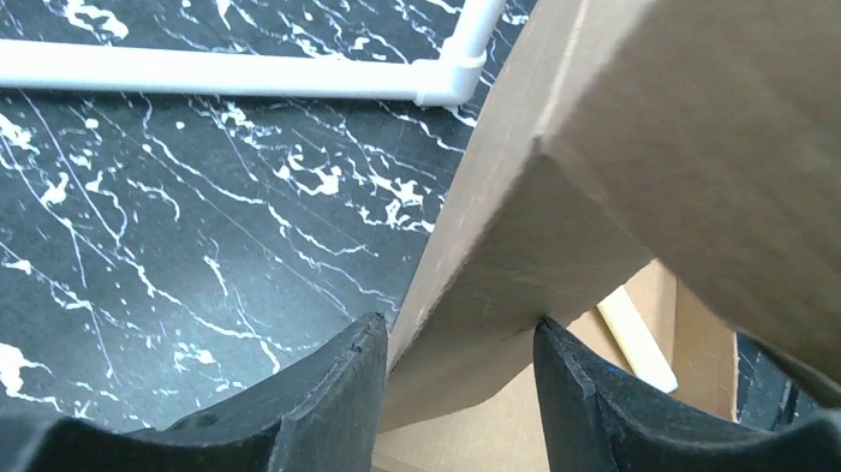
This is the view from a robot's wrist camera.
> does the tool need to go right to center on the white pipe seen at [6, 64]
Nope
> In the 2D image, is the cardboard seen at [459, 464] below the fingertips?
Yep
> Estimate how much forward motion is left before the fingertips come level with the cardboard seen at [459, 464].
12 millimetres
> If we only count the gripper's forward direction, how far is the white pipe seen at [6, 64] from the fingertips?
196 millimetres
